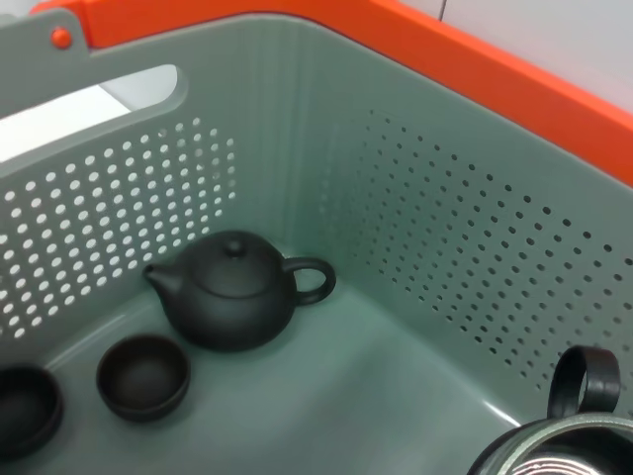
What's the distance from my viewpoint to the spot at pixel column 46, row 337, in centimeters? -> Somewhere near 33.5 centimeters.
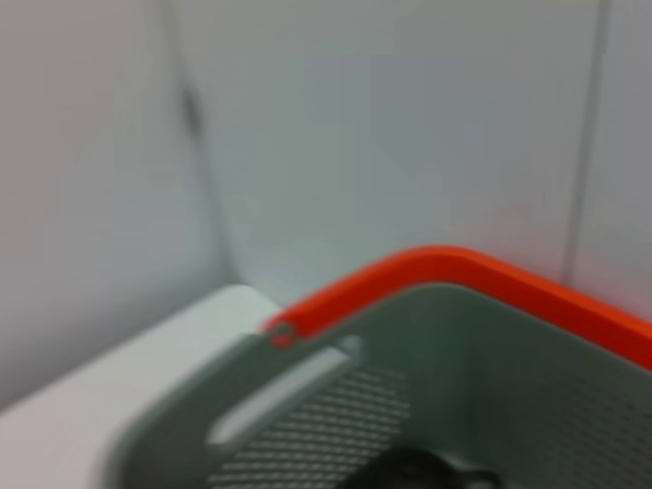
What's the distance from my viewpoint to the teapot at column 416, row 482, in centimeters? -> Somewhere near 43.8 centimeters.
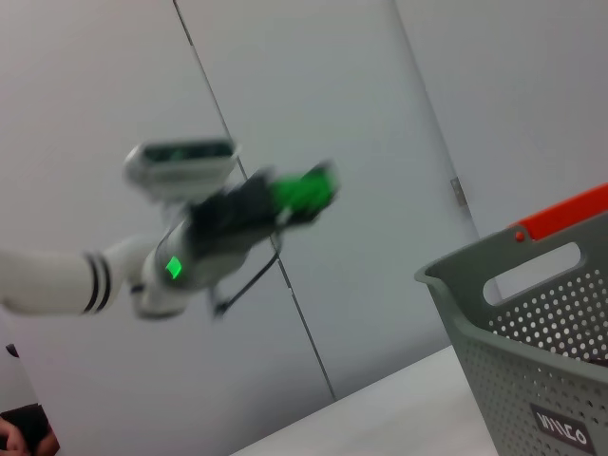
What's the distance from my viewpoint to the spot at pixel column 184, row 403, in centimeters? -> Somewhere near 87.4 centimeters.
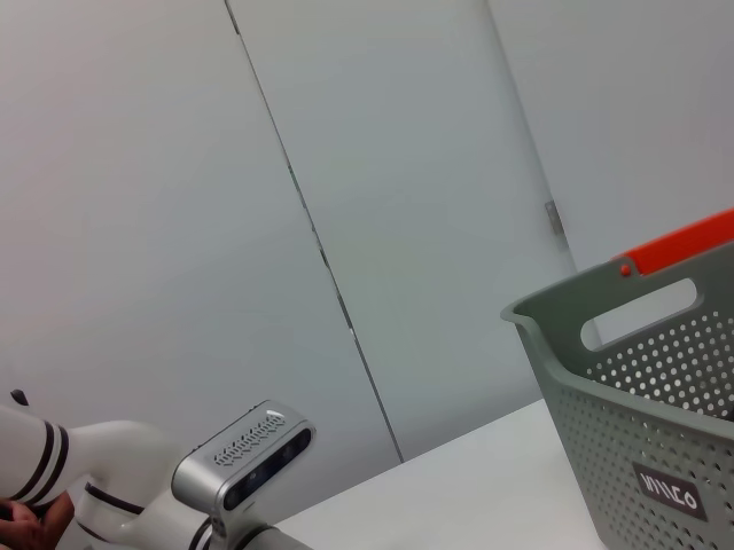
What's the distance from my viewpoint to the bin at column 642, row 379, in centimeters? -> Somewhere near 56.8 centimeters.
